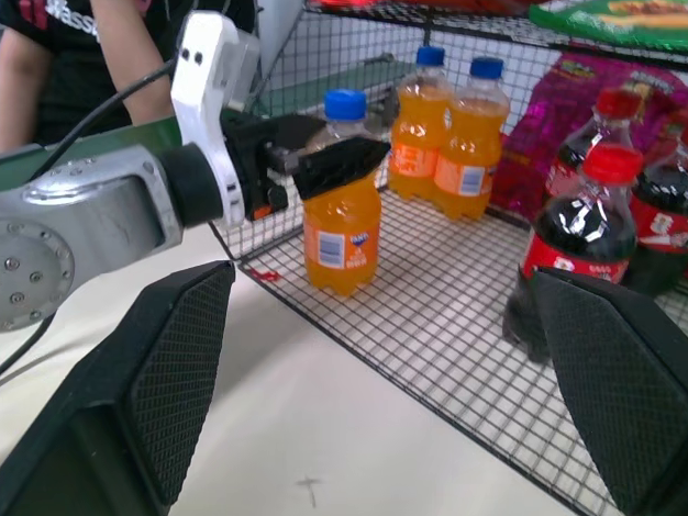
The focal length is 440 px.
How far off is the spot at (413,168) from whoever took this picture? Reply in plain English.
About 0.470 m from the camera.
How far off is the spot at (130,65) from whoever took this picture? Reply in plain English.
About 0.724 m from the camera.
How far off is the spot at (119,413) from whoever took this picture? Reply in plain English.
About 0.056 m from the camera.
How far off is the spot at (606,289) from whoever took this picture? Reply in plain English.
About 0.078 m from the camera.
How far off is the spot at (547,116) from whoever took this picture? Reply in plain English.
About 0.462 m from the camera.
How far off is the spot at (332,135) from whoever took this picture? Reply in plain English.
About 0.293 m from the camera.
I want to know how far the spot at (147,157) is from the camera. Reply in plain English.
Somewhere near 0.211 m.
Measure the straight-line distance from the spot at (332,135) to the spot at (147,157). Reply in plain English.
0.125 m
